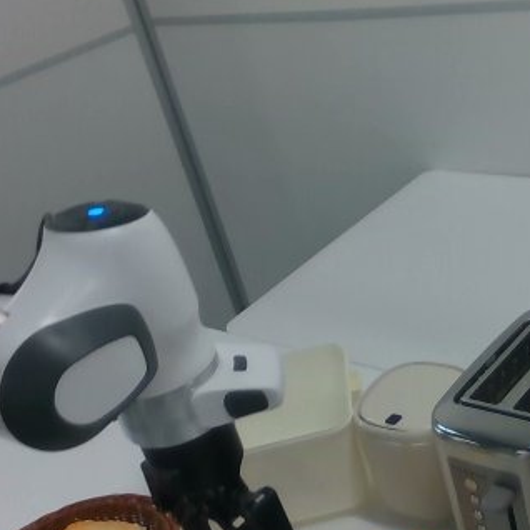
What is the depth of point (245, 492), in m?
0.811
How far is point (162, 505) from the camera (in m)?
0.892
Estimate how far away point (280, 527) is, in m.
0.813
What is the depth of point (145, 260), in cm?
69.0
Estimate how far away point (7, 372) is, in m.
0.634
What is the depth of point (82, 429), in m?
0.663
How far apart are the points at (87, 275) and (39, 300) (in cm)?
3.5
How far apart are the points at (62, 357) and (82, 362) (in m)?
0.013
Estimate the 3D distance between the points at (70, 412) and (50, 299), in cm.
7.5
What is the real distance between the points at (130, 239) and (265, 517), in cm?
25.0
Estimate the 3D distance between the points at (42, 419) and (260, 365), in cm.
18.2
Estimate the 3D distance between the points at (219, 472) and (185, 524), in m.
0.122
